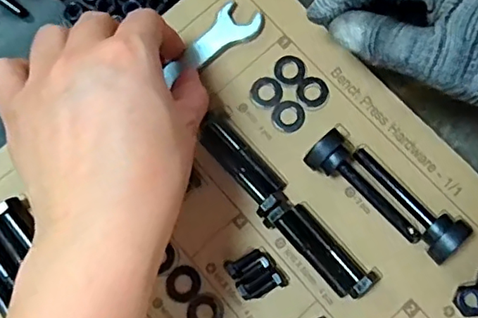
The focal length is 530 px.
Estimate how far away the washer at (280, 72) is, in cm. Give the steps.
Edges: (273, 70), (305, 70)
Actual span ≈ 2.0 cm
Span in pixels = 305 − 273 = 32 px
Distance = focal length × actual span / span in pixels = 530 × 2.0 / 32 = 33.1 cm
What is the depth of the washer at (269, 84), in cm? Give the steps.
Edges: (250, 92), (282, 92)
Actual span ≈ 2.0 cm
Span in pixels = 282 − 250 = 32 px
Distance = focal length × actual span / span in pixels = 530 × 2.0 / 32 = 33.1 cm
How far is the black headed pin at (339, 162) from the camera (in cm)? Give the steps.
Edges: (317, 142), (416, 242)
Actual span ≈ 8.0 cm
Span in pixels = √((416 − 317)² + (242 − 142)²) = 141 px
Distance = focal length × actual span / span in pixels = 530 × 8.0 / 141 = 30.1 cm
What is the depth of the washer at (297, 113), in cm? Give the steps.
Edges: (271, 116), (305, 116)
Actual span ≈ 2.1 cm
Span in pixels = 305 − 271 = 34 px
Distance = focal length × actual span / span in pixels = 530 × 2.1 / 34 = 32.7 cm
